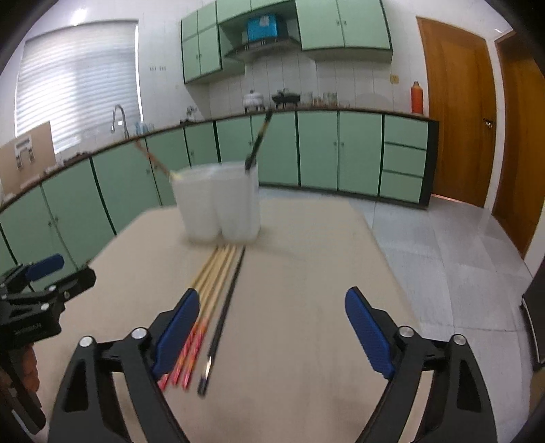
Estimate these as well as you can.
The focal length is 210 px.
Input: camera to the white two-compartment holder near (x=217, y=201) distance pls
Answer in a sentence.
Output: That's 333 millimetres.
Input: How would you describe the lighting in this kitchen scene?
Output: The room is brightly and fairly evenly lit.
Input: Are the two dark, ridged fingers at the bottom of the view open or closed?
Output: They are open.
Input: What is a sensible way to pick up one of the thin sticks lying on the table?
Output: Grip a single stick gently near its middle so that it stays balanced and does not drag the others along.
Input: Give me the range from the camera to the black chopstick near (x=225, y=307). Tell me briefly.
Output: Approximately 234 millimetres.
Input: Distance of pixel (x=371, y=129) relative to pixel (x=231, y=186)? Tell me briefly.
Output: Close to 1545 millimetres.
Input: How far would I have to move to get from the black chopstick near (x=225, y=307) to the white two-compartment holder near (x=217, y=201) in a straight line? Answer in a sentence.
Output: The distance is about 172 millimetres.
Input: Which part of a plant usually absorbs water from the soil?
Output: The roots
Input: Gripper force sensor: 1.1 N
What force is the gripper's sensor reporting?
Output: The gripper's force sensor reports 1.1 N.
